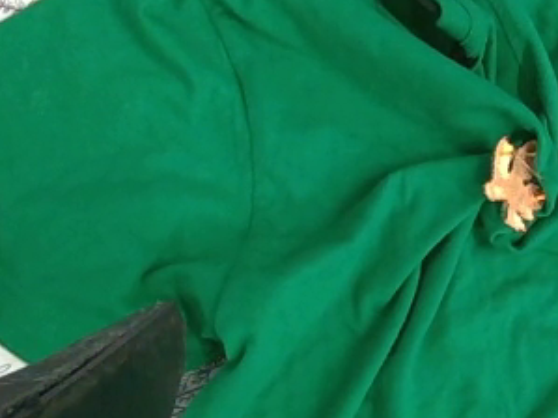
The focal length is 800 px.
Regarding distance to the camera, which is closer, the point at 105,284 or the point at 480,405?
the point at 105,284

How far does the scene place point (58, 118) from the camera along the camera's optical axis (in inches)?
13.80

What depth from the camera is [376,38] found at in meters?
0.361

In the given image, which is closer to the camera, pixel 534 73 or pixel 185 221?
pixel 185 221

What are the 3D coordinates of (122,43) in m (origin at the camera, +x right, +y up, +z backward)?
(-0.065, 0.071, -0.361)

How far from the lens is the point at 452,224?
365 mm

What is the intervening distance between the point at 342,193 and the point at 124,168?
0.312 ft

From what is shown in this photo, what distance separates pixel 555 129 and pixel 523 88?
26 mm

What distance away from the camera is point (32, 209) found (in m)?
0.342

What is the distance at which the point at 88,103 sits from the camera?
354mm

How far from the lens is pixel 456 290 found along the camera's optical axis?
378mm

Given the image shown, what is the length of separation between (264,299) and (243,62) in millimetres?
110

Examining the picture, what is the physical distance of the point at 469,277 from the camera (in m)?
0.381

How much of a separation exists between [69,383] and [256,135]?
263 mm

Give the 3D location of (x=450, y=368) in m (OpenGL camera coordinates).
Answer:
(0.082, -0.076, -0.372)

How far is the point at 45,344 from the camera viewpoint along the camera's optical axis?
33.4 cm

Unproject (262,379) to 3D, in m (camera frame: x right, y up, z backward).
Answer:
(-0.006, -0.072, -0.343)

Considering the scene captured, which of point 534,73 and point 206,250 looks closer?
point 206,250

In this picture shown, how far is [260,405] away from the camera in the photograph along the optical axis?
1.137 feet

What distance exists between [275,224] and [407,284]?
66 millimetres

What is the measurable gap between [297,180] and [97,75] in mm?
95
